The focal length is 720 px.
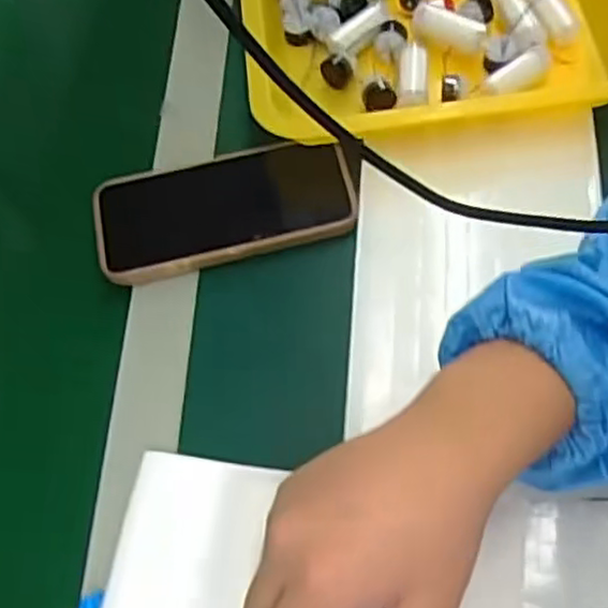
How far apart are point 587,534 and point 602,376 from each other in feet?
0.32

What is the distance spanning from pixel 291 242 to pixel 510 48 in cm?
19.9

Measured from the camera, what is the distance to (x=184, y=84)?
527 mm

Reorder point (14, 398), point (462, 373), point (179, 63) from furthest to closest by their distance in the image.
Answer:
point (14, 398) → point (179, 63) → point (462, 373)

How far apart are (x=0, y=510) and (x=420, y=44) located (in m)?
0.48

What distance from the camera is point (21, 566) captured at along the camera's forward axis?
575 millimetres

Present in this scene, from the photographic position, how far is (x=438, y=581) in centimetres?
26.9

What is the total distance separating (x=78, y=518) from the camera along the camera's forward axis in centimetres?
61.2

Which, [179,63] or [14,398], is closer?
[179,63]

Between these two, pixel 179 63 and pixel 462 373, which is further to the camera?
pixel 179 63

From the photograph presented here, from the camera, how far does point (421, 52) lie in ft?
1.66

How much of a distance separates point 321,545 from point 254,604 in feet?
0.15

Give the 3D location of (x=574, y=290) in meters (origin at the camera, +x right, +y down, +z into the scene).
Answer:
(0.120, -0.005, 0.309)

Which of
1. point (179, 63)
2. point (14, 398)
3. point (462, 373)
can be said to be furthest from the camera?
point (14, 398)

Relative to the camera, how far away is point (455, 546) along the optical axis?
0.28 meters

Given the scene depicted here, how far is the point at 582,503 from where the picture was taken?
35.0 cm

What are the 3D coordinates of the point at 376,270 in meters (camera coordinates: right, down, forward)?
(0.046, -0.018, 0.438)

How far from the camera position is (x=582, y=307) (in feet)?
1.02

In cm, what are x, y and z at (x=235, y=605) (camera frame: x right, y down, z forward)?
(-3.4, 15.5, 35.3)

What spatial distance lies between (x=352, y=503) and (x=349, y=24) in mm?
361

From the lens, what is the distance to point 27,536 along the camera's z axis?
0.59 meters

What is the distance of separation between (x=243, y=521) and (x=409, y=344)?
14.8cm
